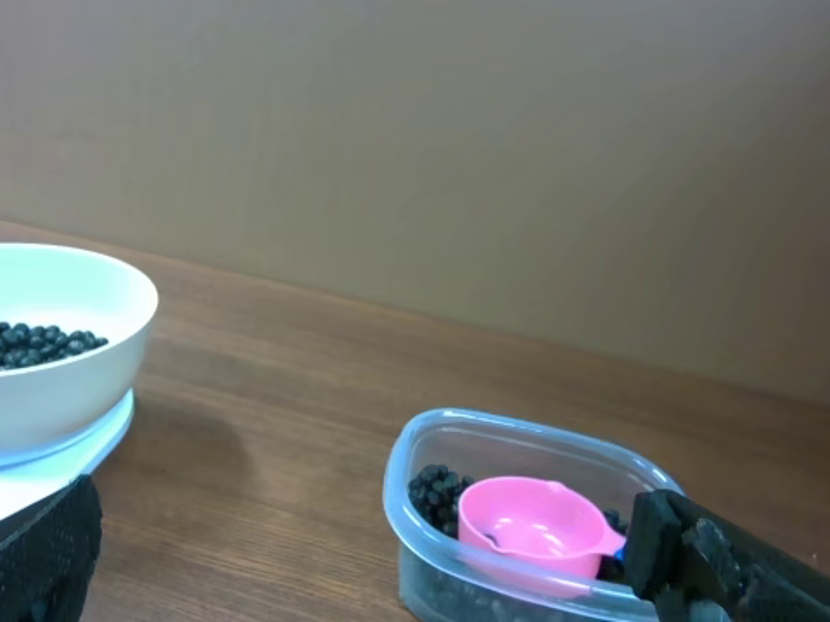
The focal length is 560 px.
**Would a move to the left bring the gripper in line with the bowl seen at (35, 284)? Write 1 for yes and 0 for no.**
1

**Would a move to the left bring the gripper in line with the pink scoop seen at (529, 519)? Write 1 for yes and 0 for no.**
0

**With 9cm more along my pointing direction, would I still be short of the pink scoop seen at (529, 519)? Write 1 for yes and 0 for no.**
1

**Still short of the bowl seen at (35, 284) after the jaws advance 10cm straight ahead? Write 1 for yes and 0 for no.**
1

